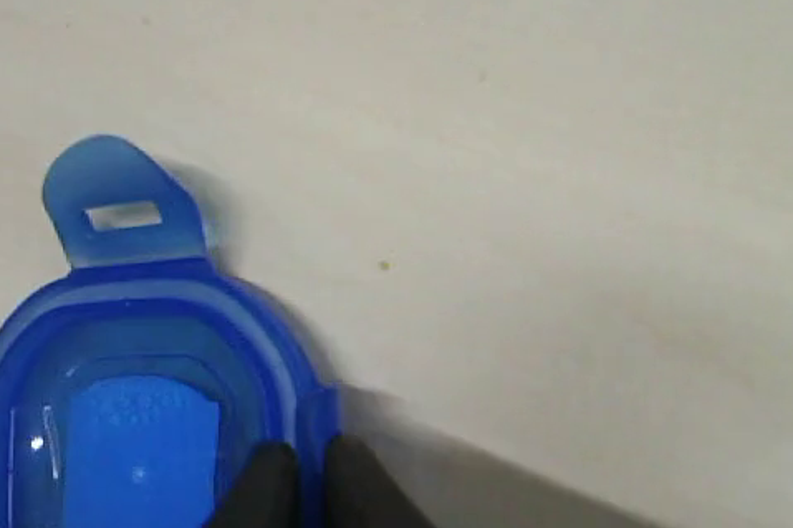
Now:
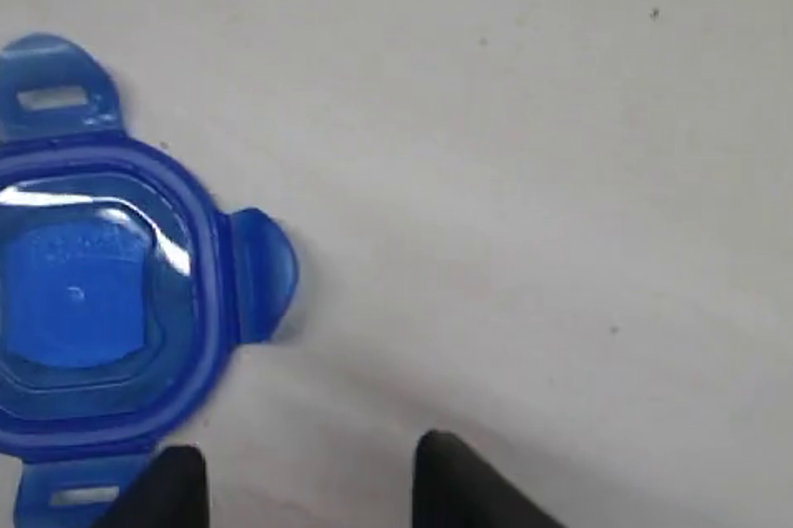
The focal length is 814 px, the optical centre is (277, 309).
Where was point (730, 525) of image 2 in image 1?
out of view
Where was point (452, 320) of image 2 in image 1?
out of view
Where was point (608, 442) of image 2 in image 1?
out of view
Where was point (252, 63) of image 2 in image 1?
[505, 151]
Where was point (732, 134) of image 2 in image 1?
out of view
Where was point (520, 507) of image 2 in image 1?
on the gripper
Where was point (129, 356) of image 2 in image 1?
out of view
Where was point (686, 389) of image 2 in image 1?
out of view
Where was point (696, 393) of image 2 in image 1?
out of view
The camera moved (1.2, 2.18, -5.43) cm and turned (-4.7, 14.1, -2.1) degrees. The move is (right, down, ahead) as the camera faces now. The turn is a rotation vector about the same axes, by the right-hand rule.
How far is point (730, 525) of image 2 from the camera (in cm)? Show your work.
Match in image 1: out of view, so can't triangulate
Depth ≈ 18.8 cm
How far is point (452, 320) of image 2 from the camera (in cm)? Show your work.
Match in image 1: out of view, so can't triangulate
Depth ≈ 19.9 cm
